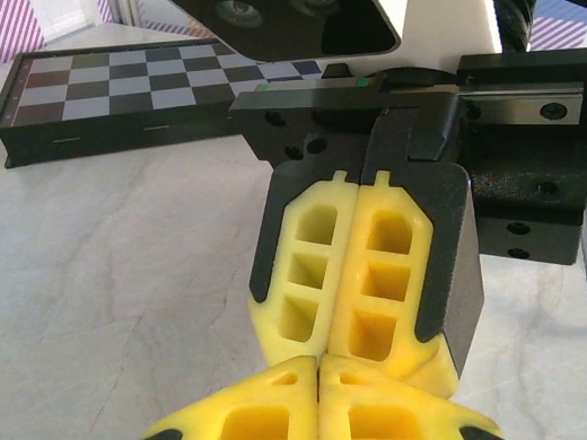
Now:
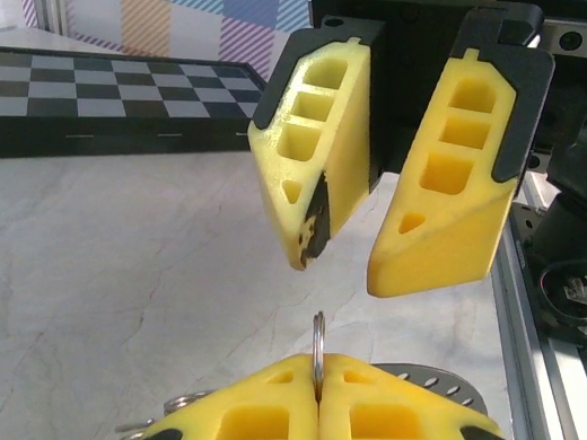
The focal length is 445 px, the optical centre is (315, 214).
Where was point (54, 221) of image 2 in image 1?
[143, 212]
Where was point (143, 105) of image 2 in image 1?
[211, 90]
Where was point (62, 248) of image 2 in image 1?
[151, 237]
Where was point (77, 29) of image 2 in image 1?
[147, 18]
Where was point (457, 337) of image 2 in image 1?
[542, 307]
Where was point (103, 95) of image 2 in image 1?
[174, 84]
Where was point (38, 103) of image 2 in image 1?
[118, 100]
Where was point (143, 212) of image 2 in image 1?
[220, 196]
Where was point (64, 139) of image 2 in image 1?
[144, 132]
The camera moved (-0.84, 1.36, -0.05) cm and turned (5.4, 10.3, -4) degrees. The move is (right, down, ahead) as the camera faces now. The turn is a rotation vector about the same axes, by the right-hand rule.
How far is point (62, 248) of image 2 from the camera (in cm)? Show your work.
Match in image 1: (151, 237)
Lens distortion: small
Corrected for the turn = (151, 237) rotated by (-5.4, -10.3, 4) degrees = (48, 268)
Disparity in y = 268 − 248 = 20 px
Pixels from centre = 268 − 214 = 54 px
Depth = (focal length × move down − pixels from centre × move ahead) / disparity = (445 × 1.36 − 54 × (-0.05)) / 20 = (605.2 − (-2.7)) / 20 = 607.9 / 20 = 30.4 cm
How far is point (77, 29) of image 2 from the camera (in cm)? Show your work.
Match in image 1: (147, 18)
Lens distortion: small
Corrected for the turn = (147, 18) rotated by (-5.4, -10.3, 4) degrees = (71, 38)
Disparity in y = 38 − 29 = 9 px, too small to triangulate
Estimated depth ≈ 76.0 cm
